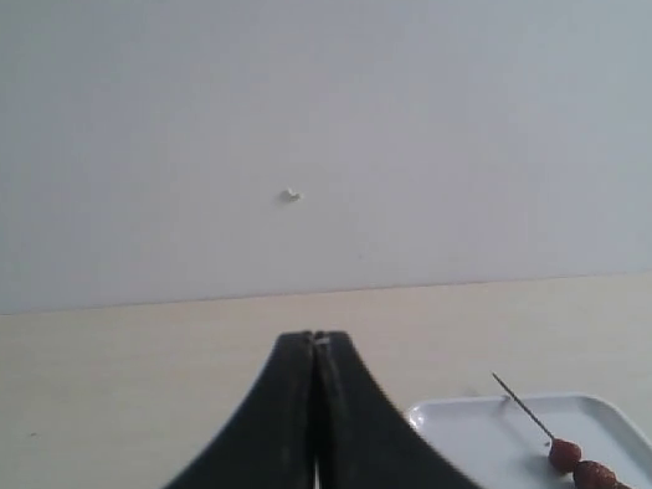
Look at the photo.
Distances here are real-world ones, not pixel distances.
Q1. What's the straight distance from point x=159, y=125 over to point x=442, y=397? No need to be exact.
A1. around 0.37 metres

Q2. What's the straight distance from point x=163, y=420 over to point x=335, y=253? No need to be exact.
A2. around 0.28 metres

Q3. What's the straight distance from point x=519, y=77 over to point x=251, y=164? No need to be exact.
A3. around 0.31 metres

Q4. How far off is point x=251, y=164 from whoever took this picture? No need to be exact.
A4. around 0.64 metres

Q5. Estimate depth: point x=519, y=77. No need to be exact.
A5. around 0.68 metres

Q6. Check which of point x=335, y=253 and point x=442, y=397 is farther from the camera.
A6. point x=335, y=253

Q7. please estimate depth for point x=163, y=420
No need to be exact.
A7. around 0.51 metres

